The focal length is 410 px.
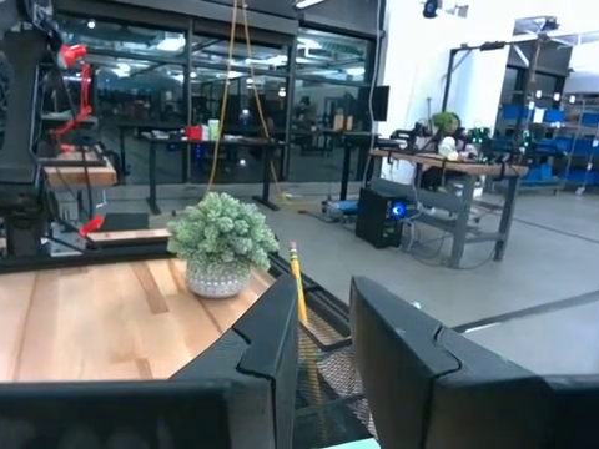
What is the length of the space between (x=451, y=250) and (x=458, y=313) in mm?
1168

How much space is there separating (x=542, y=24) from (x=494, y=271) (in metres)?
3.515

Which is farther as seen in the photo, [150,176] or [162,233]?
[150,176]

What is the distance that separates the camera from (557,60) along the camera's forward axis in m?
5.442

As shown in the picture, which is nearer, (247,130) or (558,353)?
(558,353)

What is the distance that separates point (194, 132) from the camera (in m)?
4.275

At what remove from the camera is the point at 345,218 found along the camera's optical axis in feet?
14.467

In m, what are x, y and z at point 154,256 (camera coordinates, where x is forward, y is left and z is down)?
(0.711, 0.256, 0.056)

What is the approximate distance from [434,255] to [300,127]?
2494 millimetres

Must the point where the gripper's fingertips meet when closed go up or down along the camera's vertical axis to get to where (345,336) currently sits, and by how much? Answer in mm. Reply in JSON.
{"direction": "down", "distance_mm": 120}

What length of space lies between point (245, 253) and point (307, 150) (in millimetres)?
4801

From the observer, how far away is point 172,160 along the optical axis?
15.288 feet

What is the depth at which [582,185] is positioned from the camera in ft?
18.450

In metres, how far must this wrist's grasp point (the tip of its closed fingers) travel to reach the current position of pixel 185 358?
0.378

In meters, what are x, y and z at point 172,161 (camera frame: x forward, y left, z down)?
(4.664, 1.466, -0.729)

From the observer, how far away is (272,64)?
4899 millimetres

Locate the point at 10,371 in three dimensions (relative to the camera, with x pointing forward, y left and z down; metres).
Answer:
(0.392, 0.284, 0.144)

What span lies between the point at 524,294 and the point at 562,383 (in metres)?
3.261

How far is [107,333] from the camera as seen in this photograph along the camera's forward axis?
1.549 ft

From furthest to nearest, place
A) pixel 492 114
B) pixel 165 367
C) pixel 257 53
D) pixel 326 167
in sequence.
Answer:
pixel 326 167 → pixel 257 53 → pixel 492 114 → pixel 165 367

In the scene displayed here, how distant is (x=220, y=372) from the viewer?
59 millimetres

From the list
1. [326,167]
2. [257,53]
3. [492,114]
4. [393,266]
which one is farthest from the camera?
[326,167]

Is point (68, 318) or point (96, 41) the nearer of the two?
point (68, 318)

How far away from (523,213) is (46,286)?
5.597 meters

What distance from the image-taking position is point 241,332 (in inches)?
2.80

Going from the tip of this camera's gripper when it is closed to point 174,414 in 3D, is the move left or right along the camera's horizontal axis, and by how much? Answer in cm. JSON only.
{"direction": "left", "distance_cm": 2.0}

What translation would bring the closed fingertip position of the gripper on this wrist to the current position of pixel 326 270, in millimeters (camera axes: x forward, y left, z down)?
(2907, -188, 319)
